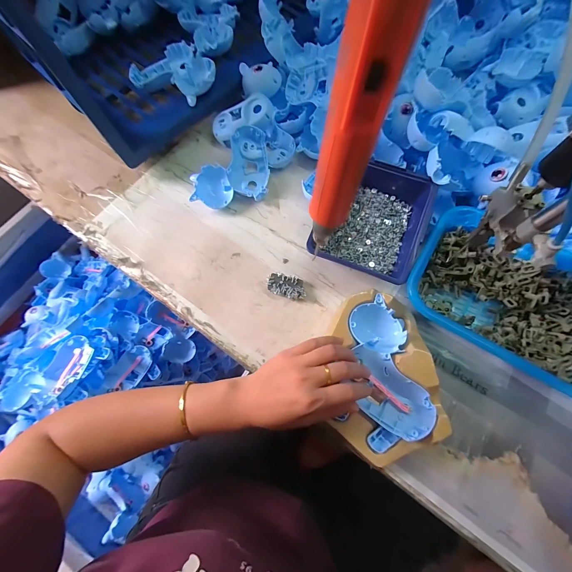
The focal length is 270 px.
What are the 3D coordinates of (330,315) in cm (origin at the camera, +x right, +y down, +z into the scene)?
(6.5, 4.3, 39.6)

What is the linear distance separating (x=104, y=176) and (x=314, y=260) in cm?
43.5

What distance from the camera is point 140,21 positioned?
0.549 meters

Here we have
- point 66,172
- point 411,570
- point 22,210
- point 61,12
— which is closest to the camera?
point 411,570

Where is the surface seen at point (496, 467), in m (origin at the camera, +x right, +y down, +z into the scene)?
(0.256, 0.221, 0.331)

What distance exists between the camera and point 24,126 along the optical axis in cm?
55.2

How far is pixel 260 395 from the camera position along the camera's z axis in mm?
281

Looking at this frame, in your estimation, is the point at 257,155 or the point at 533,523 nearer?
the point at 533,523

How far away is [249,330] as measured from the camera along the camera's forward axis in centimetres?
38.8

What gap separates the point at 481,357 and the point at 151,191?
57.9cm

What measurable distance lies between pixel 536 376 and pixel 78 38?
95.8 cm

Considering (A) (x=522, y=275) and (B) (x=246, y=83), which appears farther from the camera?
(B) (x=246, y=83)

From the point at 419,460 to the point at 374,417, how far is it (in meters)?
0.089

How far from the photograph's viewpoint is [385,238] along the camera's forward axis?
16.29 inches

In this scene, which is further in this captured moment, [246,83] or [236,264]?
[246,83]

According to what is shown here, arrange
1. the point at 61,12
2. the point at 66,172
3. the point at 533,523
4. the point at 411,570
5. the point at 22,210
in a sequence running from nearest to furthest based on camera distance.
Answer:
1. the point at 533,523
2. the point at 411,570
3. the point at 66,172
4. the point at 61,12
5. the point at 22,210

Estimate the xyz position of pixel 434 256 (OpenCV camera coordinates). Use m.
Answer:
(0.217, -0.043, 0.394)

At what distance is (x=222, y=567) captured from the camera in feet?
0.639

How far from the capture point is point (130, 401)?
30.7 cm

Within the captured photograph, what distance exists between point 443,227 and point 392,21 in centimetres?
33.7

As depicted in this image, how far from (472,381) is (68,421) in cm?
48.6

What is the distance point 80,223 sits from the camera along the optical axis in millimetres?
449

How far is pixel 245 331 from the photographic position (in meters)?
0.388
